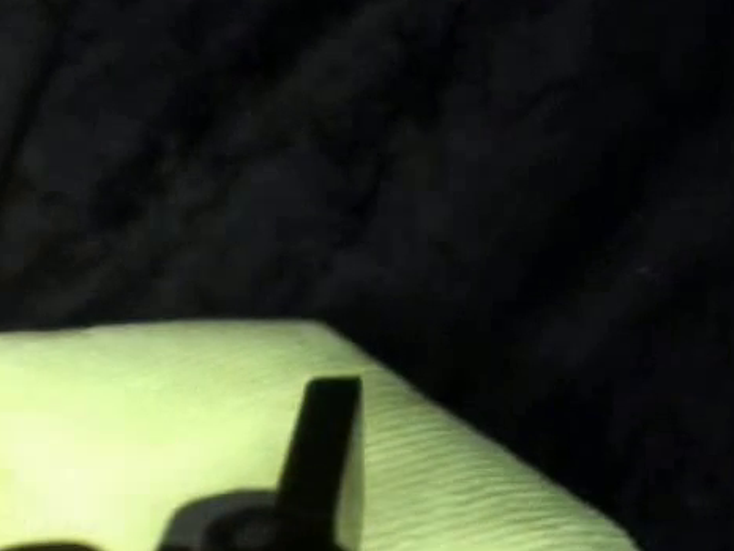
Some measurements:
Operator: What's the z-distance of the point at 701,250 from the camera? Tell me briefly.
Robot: The depth of the point at 701,250 is 238 millimeters.
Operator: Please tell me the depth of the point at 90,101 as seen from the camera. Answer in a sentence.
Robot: In camera coordinates, the point at 90,101 has a depth of 239 millimeters.
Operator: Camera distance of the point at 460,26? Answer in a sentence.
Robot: Along the camera's viewing axis, the point at 460,26 is 232 millimeters out.
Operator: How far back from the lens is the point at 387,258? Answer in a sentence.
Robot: Along the camera's viewing axis, the point at 387,258 is 242 millimeters out.
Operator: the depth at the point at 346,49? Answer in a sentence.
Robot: As far as I can tell, the point at 346,49 is 234 millimeters from the camera.
